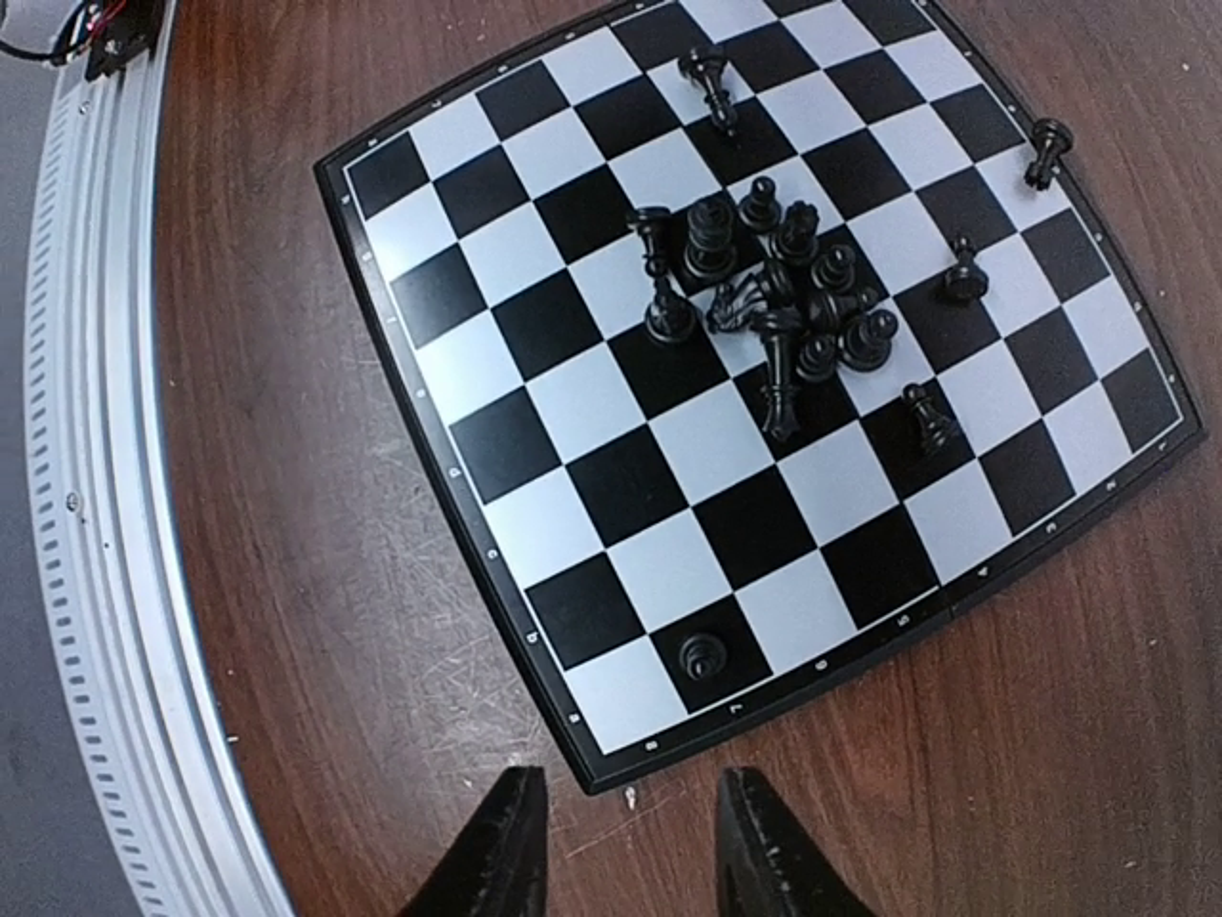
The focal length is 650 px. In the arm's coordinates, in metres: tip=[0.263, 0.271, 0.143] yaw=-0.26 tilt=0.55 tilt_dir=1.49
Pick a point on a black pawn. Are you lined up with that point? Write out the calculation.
Black pawn: pixel (1051, 134)
Spot straight below the gripper: (668, 663)
Gap right in the image ≈ 0.158 m
Gap up in the image ≈ 0.186 m
Image right, in the arm's axes = (cos(yaw), sin(yaw)) = (cos(-0.26), sin(-0.26)) = (0.966, -0.257)
Image up, in the arm's axes = (-sin(yaw), cos(yaw)) = (0.257, 0.966)
Move = gap right * image right + gap up * image up = 0.158 * (0.966, -0.257) + 0.186 * (0.257, 0.966) = (0.200, 0.139) m
Target = tip + move = (0.263, 0.271) + (0.200, 0.139) = (0.463, 0.410) m
Distance to move = sqrt(0.200^2 + 0.139^2) = 0.244 m
Lined up (within 0.02 m)? 0.244 >= 0.02, so no
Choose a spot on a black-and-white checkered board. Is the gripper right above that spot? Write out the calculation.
Black-and-white checkered board: pixel (631, 516)
Spot straight below the gripper: (668, 663)
Gap right in the image ≈ -0.011 m
Gap up in the image ≈ 0.049 m
Image right, in the arm's axes = (cos(yaw), sin(yaw)) = (cos(-0.26), sin(-0.26)) = (0.966, -0.257)
Image up, in the arm's axes = (-sin(yaw), cos(yaw)) = (0.257, 0.966)
Move = gap right * image right + gap up * image up = -0.011 * (0.966, -0.257) + 0.049 * (0.257, 0.966) = (0.002, 0.050) m
Target = tip + move = (0.263, 0.271) + (0.002, 0.050) = (0.265, 0.321) m
Distance to move = sqrt(0.002^2 + 0.050^2) = 0.050 m
Lined up (within 0.02 m)? 0.050 >= 0.02, so no
